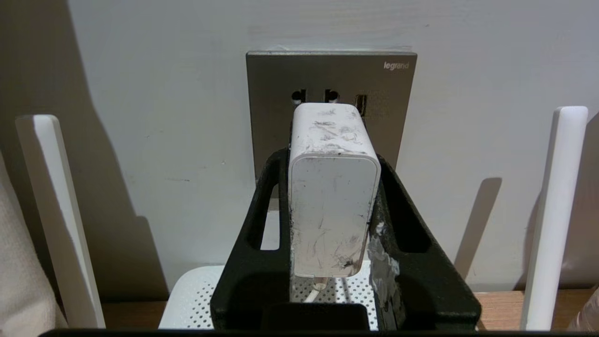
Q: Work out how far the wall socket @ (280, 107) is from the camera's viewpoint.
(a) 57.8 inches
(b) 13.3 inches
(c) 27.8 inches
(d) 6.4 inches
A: (d)
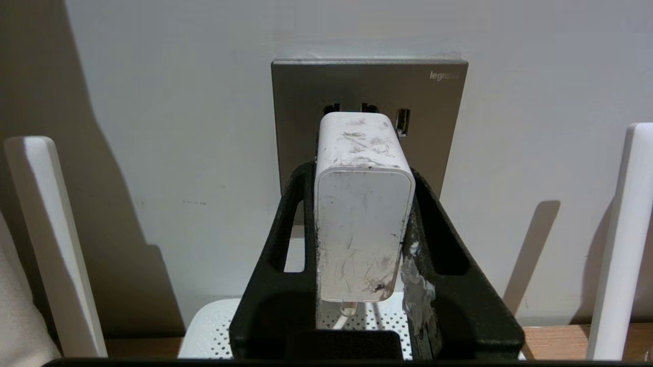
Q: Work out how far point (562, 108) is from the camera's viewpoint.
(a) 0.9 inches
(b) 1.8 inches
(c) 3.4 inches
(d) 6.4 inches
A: (d)
